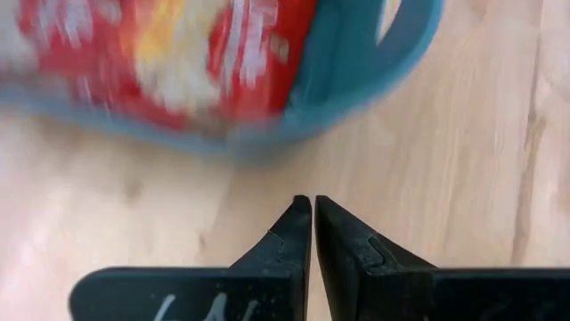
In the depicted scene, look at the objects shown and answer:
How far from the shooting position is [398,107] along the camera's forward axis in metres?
0.202

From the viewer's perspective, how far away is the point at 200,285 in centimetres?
3.5

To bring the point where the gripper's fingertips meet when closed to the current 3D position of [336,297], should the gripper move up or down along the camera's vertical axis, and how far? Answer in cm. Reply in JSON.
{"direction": "down", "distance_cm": 1.8}

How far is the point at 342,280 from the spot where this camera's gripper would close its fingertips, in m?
0.038

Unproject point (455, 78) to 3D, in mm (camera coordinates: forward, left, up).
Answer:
(213, -125, 63)

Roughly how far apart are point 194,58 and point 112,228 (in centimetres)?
10.7

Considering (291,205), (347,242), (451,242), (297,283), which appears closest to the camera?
(297,283)

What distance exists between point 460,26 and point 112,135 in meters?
0.267

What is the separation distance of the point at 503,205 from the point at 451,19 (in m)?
0.147

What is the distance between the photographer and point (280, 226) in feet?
0.259

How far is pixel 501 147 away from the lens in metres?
0.202

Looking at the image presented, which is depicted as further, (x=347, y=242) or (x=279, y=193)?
(x=279, y=193)

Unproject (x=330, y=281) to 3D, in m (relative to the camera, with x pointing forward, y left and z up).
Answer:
(0.085, -0.013, -0.035)

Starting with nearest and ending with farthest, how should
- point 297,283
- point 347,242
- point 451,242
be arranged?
point 297,283
point 347,242
point 451,242

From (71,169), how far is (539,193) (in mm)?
302

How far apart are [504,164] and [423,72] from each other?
0.280 feet

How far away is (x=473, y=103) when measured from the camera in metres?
0.209

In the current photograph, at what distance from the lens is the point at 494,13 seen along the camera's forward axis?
0.232 metres

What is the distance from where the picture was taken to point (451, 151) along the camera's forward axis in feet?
0.647

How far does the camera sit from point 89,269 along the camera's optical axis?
0.517ft

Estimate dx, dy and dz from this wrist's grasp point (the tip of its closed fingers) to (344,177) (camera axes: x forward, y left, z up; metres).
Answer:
(0.076, -0.026, 0.010)

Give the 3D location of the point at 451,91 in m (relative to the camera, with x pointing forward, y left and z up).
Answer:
(0.210, -0.120, 0.053)

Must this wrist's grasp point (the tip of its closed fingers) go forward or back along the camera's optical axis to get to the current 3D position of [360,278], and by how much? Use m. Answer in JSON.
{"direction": "back", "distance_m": 0.048}

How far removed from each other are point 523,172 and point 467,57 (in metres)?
0.093

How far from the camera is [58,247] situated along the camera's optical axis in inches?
6.25

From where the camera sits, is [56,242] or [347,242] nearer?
[347,242]
